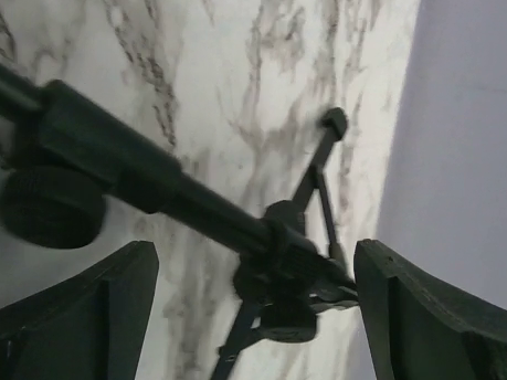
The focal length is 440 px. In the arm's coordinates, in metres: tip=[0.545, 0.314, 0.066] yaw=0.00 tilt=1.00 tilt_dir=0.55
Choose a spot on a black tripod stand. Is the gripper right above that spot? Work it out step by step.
Black tripod stand: at (137, 173)
Going straight down, the gripper lands at: (254, 249)
Error right in the image ≈ -0.040 m
Error up in the image ≈ 0.040 m
Image right, in the arm's axes = (cos(yaw), sin(yaw)) = (cos(0.00), sin(0.00)) = (1.000, 0.000)
Image up, in the arm's axes = (-sin(yaw), cos(yaw)) = (0.000, 1.000)
Move = error right · image right + error up · image up = -0.040 · (1.000, 0.000) + 0.040 · (0.000, 1.000) = (-0.040, 0.040) m
New position = tip + move = (0.545, 0.314) + (-0.040, 0.040) = (0.505, 0.354) m
Length of the move = √((-0.040)² + 0.040²) = 0.057 m
Lined up (within 0.02 m)? 0.057 ≥ 0.02, so no
